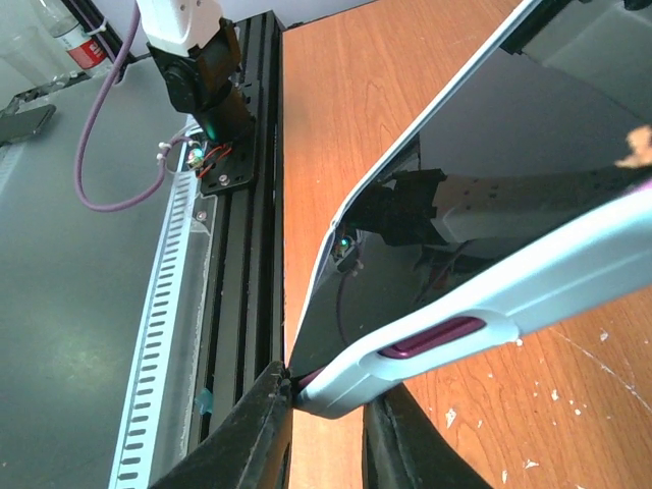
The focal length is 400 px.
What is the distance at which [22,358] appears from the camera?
1.406ft

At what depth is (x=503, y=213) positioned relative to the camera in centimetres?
6.4

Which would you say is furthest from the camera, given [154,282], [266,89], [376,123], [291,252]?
[266,89]

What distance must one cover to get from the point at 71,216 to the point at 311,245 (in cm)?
36.3

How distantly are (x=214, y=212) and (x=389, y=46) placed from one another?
0.33 metres

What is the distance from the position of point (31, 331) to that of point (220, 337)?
0.817 ft

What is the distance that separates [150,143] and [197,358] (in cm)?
35.6

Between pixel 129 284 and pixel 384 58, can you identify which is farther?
pixel 384 58

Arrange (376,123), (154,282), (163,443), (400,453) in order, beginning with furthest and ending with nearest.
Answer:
(376,123), (154,282), (163,443), (400,453)

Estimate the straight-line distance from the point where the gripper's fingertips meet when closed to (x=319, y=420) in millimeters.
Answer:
235

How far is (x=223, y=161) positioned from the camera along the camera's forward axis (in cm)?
48.8

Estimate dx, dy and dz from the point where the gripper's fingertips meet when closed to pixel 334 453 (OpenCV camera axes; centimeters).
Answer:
(0.5, 12.2, 19.5)

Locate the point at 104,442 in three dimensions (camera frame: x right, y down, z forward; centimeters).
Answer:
(-19.5, 17.6, 34.8)

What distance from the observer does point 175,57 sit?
1.289ft

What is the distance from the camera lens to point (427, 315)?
61mm

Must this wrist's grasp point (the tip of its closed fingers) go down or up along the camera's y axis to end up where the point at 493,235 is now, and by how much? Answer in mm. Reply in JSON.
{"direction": "up", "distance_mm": 34}

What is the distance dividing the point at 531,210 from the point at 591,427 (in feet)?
0.89

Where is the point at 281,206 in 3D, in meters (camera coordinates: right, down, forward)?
(-0.049, -0.040, 0.445)

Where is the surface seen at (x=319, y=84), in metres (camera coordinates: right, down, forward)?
(-0.008, -0.214, 0.537)

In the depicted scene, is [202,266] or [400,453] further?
[202,266]

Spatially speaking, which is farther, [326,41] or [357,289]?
[326,41]

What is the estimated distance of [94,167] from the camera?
588mm

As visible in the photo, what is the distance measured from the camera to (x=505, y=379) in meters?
0.28

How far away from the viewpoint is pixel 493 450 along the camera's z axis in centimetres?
26.3

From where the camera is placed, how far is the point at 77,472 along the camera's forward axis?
0.34m

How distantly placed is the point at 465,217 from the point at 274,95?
0.54 meters

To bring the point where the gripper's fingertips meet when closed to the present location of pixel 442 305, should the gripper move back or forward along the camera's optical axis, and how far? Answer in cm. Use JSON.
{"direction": "back", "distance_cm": 3.6}
